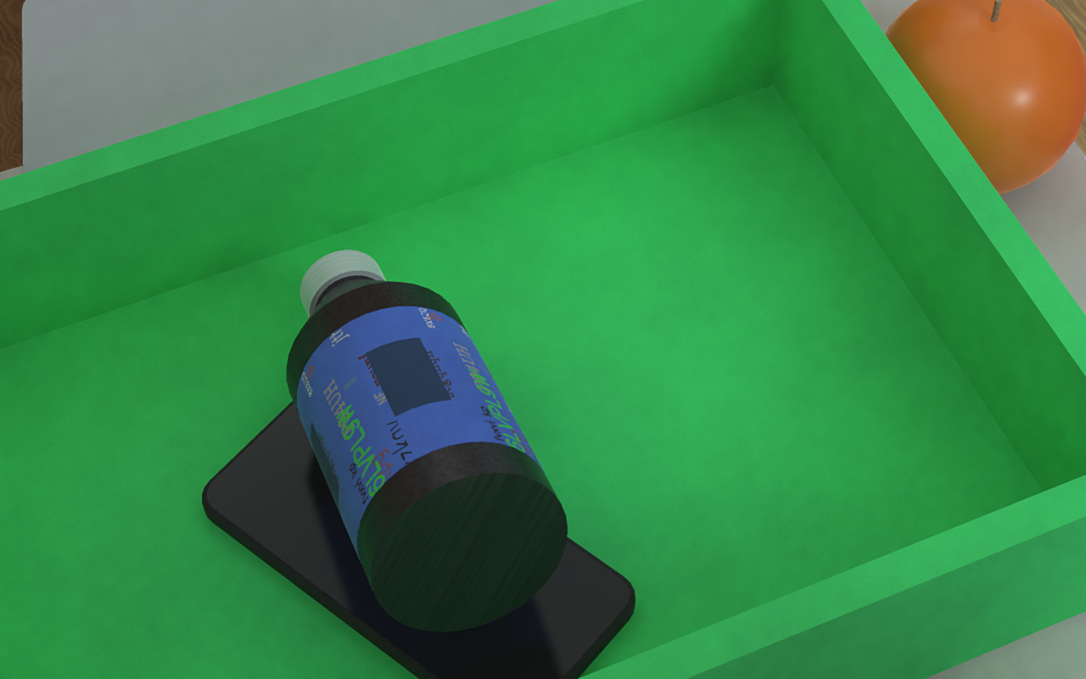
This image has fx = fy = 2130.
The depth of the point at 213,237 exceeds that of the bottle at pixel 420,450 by 134 millimetres.
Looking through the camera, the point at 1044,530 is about 639 millimetres away.
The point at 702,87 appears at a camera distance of 820 millimetres.
